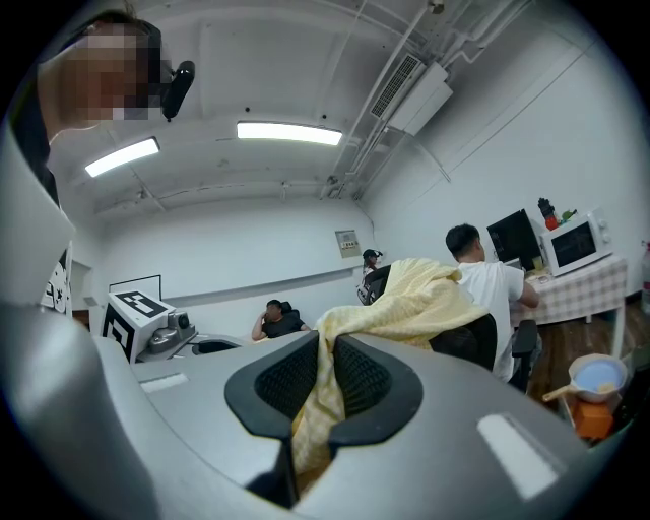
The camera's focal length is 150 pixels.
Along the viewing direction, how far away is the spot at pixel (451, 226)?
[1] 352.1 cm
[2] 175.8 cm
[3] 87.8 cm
[2]
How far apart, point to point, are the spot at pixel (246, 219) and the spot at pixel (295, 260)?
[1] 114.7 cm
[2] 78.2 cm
[1]
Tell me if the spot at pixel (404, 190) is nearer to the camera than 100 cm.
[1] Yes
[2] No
[2]
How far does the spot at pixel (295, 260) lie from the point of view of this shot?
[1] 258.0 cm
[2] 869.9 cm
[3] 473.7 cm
[1]
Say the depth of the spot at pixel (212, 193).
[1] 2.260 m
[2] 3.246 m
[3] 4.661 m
[1]
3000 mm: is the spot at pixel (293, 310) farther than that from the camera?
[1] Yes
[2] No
[2]
